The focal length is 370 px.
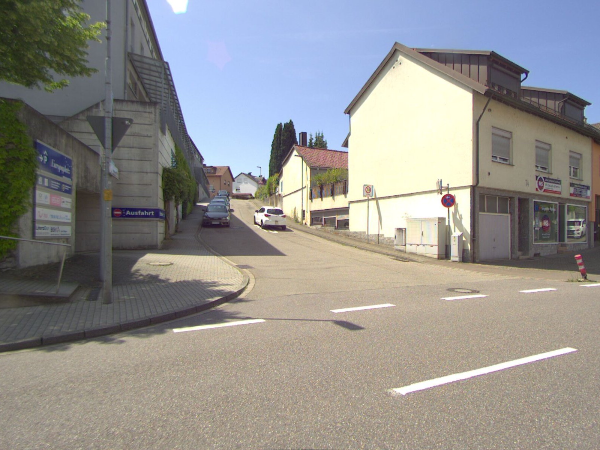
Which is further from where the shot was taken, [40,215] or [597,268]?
[597,268]

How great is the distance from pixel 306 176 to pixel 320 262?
49.8ft

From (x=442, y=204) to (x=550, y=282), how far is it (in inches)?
242

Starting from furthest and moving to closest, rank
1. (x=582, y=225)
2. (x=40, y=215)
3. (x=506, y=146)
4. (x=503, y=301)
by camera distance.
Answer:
(x=582, y=225) → (x=506, y=146) → (x=40, y=215) → (x=503, y=301)

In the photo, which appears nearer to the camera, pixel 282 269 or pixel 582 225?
pixel 282 269

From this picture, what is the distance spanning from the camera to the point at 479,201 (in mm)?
16628

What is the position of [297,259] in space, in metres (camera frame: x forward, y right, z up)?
(14.10, -0.10, -1.27)

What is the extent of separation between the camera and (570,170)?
2204 centimetres

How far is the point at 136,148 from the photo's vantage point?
15982 millimetres

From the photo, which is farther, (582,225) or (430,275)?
(582,225)

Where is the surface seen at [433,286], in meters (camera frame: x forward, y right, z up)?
(9.90, 3.63, -1.61)

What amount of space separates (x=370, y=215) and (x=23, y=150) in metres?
16.4

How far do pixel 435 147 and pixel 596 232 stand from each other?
15.6 meters

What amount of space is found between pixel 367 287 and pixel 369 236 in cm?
1202

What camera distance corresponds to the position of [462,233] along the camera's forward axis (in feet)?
51.5

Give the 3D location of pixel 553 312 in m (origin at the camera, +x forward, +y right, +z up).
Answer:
(6.77, 4.74, -1.57)

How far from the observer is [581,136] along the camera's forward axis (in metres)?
22.1

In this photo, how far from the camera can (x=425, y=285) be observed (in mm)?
9917

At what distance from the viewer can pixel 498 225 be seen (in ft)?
56.6

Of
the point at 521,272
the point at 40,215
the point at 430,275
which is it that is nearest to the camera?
the point at 40,215

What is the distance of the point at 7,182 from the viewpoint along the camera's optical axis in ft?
27.4

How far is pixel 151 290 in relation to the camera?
847cm

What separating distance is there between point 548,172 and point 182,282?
64.0 feet
